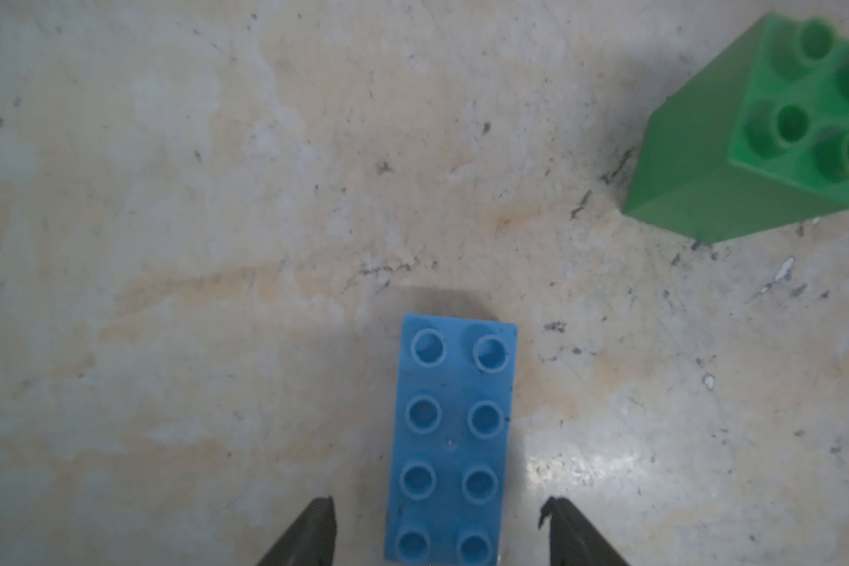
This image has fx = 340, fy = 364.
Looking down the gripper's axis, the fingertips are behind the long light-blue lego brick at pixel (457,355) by 0.011 meters.
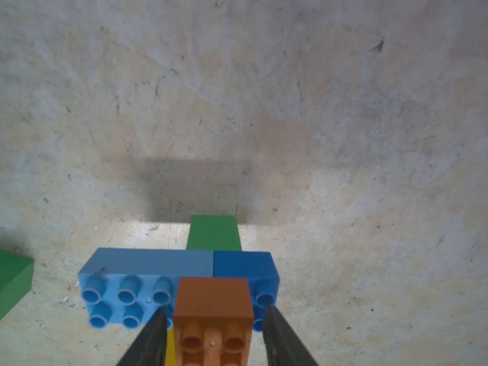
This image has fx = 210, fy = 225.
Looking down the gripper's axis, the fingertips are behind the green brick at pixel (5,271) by 0.046 meters.
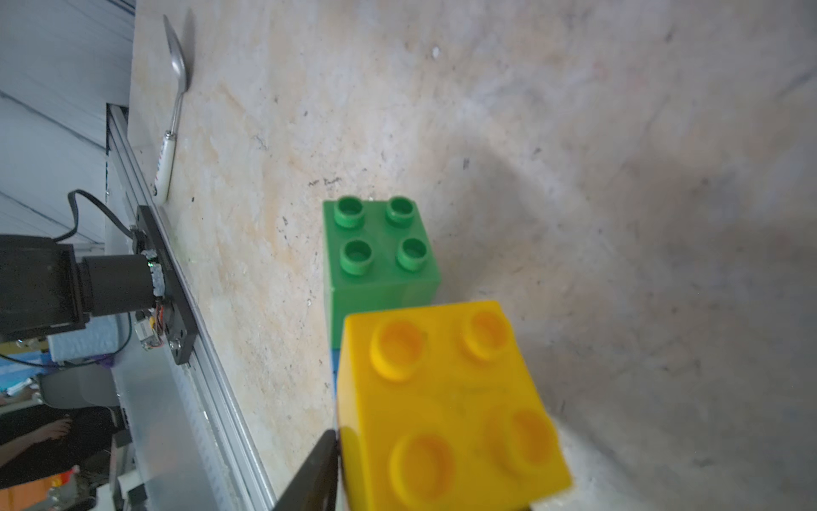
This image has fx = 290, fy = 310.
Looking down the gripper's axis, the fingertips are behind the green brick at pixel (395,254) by 0.019 meters.
